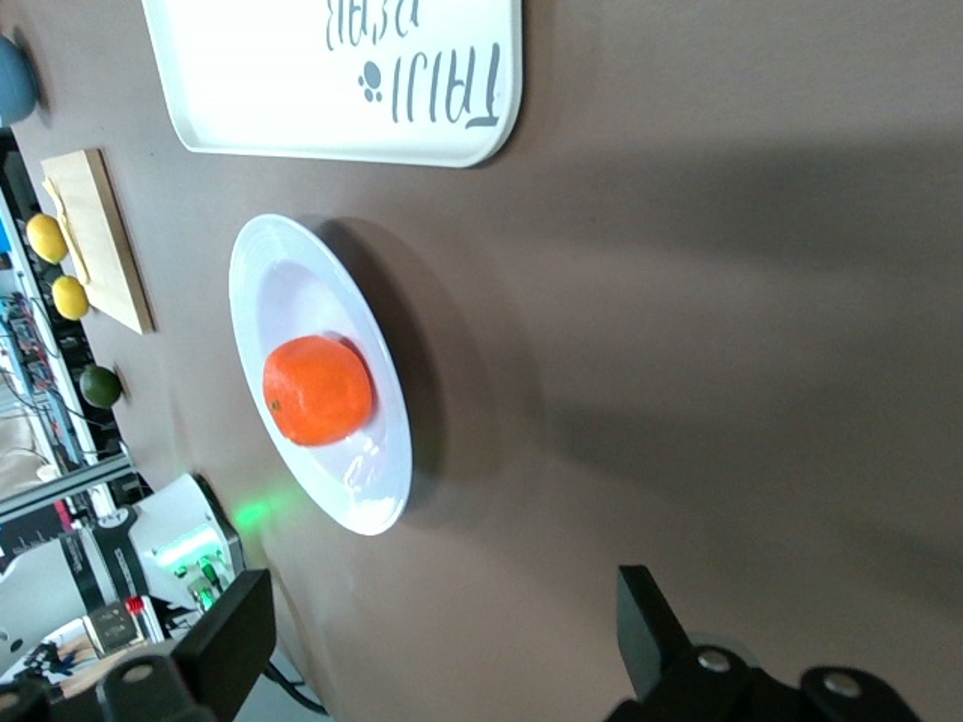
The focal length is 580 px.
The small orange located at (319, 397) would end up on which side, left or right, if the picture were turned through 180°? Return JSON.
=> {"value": "right"}
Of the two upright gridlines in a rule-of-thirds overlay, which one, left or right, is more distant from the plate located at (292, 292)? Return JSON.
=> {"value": "right"}
